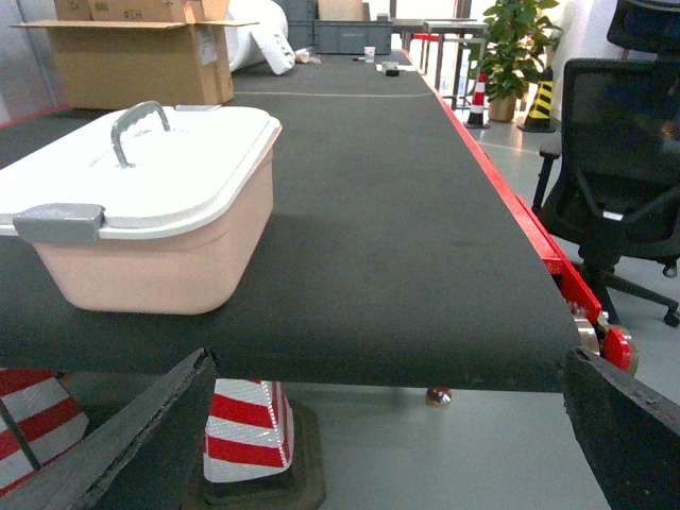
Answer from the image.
the camera and the spot at pixel <590, 333> more than 20 centimeters apart? (yes/no) Answer: yes
How far is the spot at pixel <251, 47> from where the picture was taken? Answer in a sentence. Answer: In camera coordinates, the spot at pixel <251, 47> has a depth of 201.3 centimeters.
Check: the spot at pixel <122, 247> nearer than 21 centimeters to camera? (yes/no) Answer: no
Are the camera and the spot at pixel <447, 284> separated by more than 30 centimeters? (yes/no) Answer: yes
How far is the spot at pixel <122, 247> to the spot at pixel <657, 123>? Answer in a sentence. Answer: The spot at pixel <122, 247> and the spot at pixel <657, 123> are 146.0 centimeters apart.
The spot at pixel <44, 436> or the spot at pixel <657, 123>: which one is nearer the camera? Answer in a sentence. Answer: Of the spot at pixel <657, 123> and the spot at pixel <44, 436>, the one nearer the lens is the spot at pixel <44, 436>.
